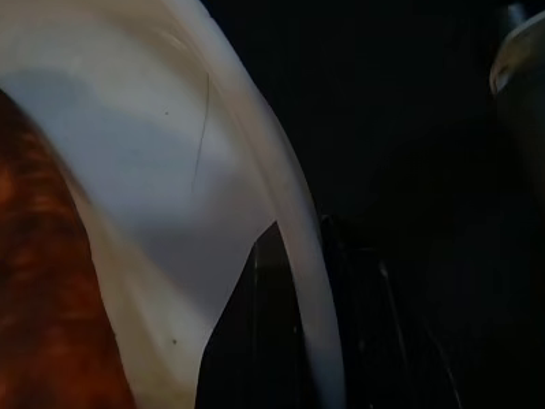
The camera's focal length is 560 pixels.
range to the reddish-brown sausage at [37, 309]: 12.2 centimeters
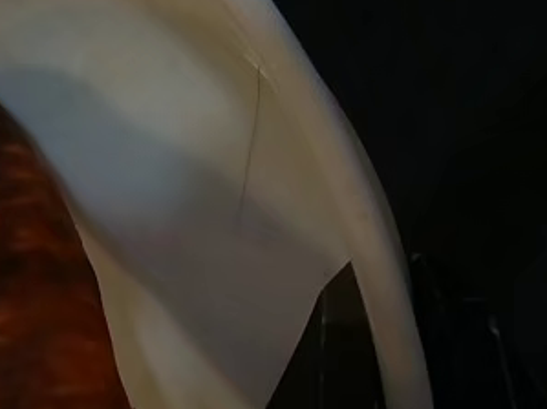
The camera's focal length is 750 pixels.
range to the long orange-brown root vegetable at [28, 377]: 11.4 centimeters
